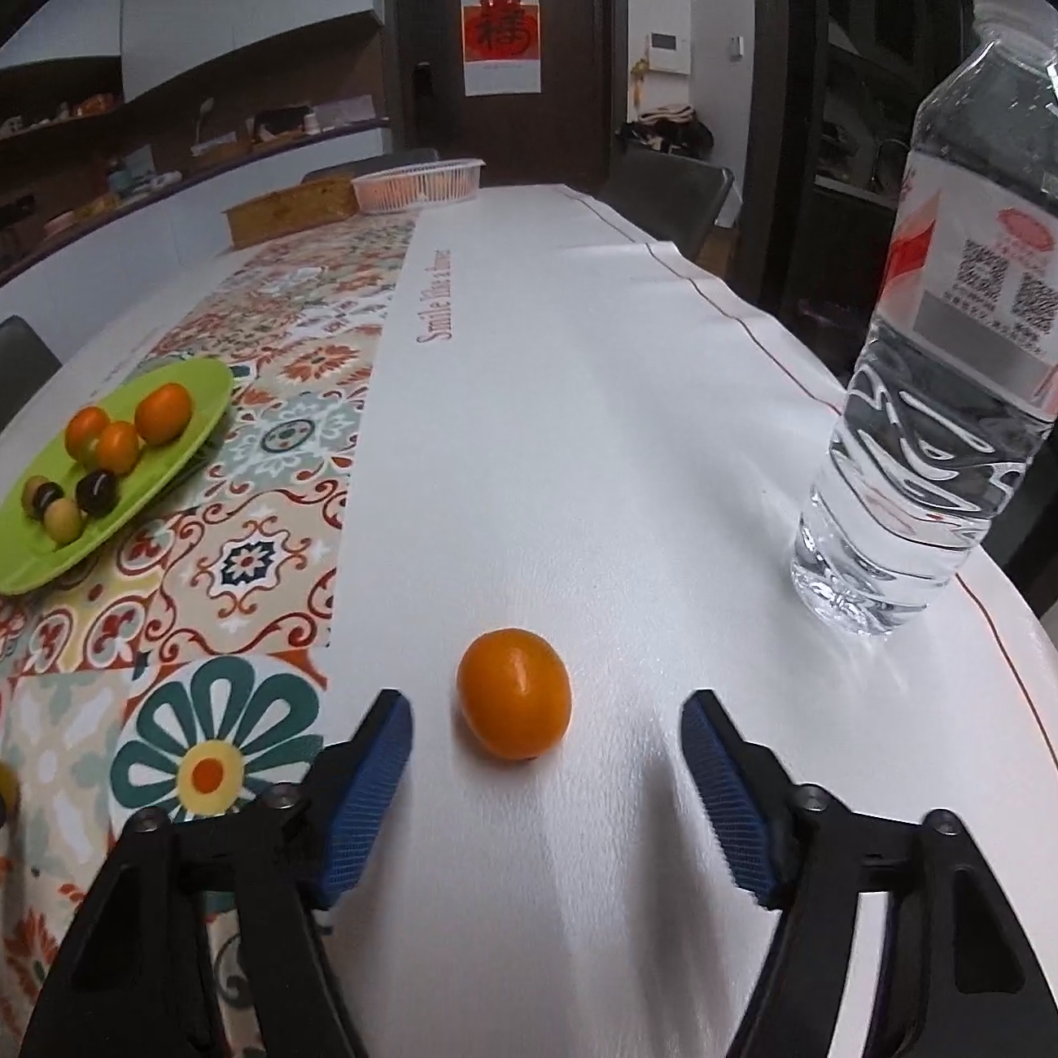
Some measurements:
> If the arm picks up objects in order from the left of the image to the right, which does it grab first, the bottle seen at (947, 328) or the orange seen at (513, 684)?
the orange
> In a mirrored copy of the camera image, which side of the orange seen at (513, 684) would the bottle seen at (947, 328) appear on: right or left?
left
